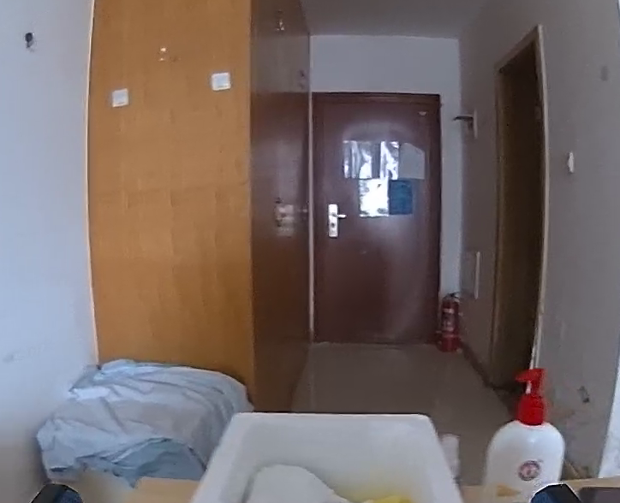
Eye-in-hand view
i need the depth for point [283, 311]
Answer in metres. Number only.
2.51

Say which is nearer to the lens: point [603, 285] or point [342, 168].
point [603, 285]

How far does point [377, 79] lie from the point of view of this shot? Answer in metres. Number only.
4.10

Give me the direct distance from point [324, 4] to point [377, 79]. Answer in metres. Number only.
0.87

